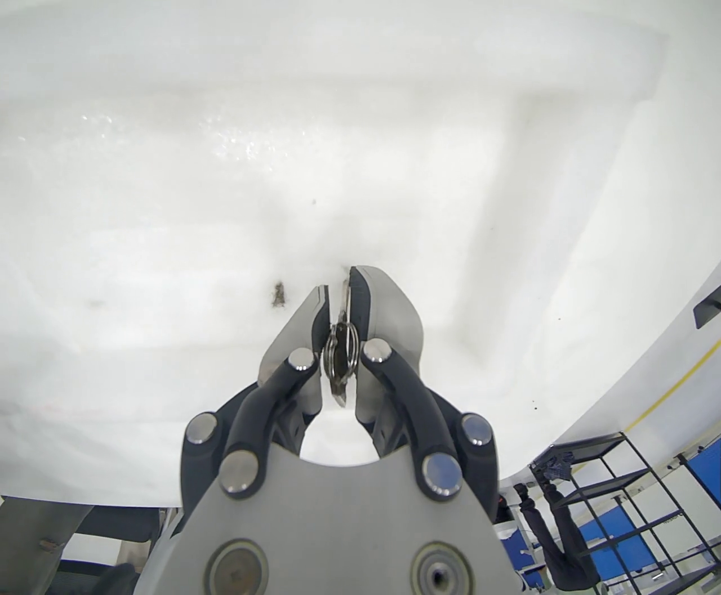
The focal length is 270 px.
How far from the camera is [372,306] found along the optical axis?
10.1 cm

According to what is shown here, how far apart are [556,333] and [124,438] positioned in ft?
1.288

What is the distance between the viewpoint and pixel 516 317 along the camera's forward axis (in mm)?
194

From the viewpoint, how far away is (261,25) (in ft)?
0.286

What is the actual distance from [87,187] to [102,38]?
5.9 centimetres

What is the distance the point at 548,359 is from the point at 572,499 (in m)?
2.762

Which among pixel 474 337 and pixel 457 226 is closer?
pixel 457 226

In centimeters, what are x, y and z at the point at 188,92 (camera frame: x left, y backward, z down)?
(5.8, -9.6, -7.3)

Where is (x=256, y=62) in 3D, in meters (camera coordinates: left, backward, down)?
(0.032, -0.093, -0.081)

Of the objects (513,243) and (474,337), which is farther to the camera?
(474,337)

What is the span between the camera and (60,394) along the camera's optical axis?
198 mm

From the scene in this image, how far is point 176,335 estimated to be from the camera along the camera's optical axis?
0.572ft

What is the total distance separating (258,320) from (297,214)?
0.079 metres

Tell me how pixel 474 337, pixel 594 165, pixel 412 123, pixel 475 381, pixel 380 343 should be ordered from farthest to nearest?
pixel 475 381
pixel 474 337
pixel 594 165
pixel 412 123
pixel 380 343

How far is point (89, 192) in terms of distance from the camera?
11.3 centimetres

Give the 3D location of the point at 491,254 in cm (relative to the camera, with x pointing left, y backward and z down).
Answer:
(-8.8, -15.9, -2.0)

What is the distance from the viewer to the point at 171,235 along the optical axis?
0.419 ft

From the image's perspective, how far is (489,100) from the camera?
0.109 metres

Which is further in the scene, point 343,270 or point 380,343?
point 343,270

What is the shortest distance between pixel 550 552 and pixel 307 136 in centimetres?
305.0

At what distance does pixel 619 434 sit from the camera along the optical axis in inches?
82.28

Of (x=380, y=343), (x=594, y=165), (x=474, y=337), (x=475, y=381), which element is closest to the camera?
(x=380, y=343)
